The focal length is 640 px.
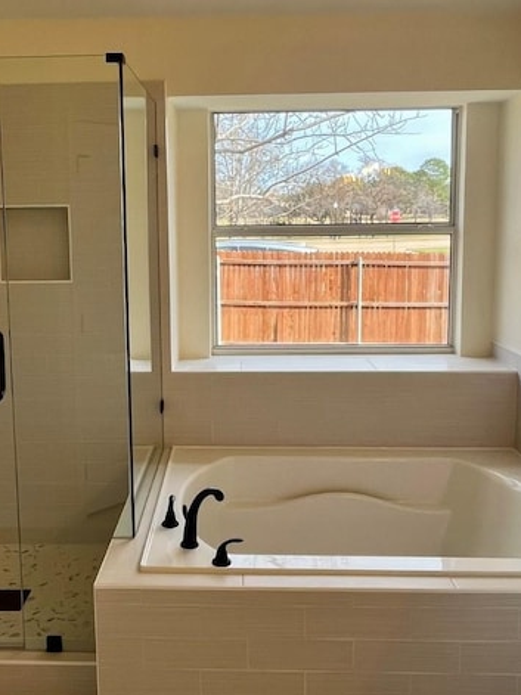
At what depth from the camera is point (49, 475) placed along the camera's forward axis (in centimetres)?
285

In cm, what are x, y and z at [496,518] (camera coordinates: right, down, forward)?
(90, 65, 261)

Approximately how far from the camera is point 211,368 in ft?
9.59

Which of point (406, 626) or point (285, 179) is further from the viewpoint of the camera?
point (285, 179)

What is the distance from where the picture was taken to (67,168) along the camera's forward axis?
259 cm

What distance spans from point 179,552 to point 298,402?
103cm

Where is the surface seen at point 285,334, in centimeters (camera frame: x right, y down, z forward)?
(12, -8, 326)

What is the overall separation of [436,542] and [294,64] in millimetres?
2048

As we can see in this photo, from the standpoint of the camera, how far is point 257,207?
311 cm

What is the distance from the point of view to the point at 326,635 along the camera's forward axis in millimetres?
1895

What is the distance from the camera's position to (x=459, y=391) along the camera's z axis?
290 cm

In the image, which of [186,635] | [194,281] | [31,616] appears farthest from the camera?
[194,281]

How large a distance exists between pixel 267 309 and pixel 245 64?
1.18m

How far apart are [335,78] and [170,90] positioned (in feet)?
2.26

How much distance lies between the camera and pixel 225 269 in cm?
317

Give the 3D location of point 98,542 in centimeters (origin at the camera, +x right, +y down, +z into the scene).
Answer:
(-71, 83, 279)

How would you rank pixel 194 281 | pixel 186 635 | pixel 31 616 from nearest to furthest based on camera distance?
pixel 186 635, pixel 31 616, pixel 194 281

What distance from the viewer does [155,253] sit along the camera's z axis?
107 inches

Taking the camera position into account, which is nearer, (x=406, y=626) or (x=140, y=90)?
(x=406, y=626)

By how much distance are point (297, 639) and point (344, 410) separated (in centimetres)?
118

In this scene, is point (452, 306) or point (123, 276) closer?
point (123, 276)

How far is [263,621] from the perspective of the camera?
6.17ft

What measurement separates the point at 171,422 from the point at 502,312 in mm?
1593
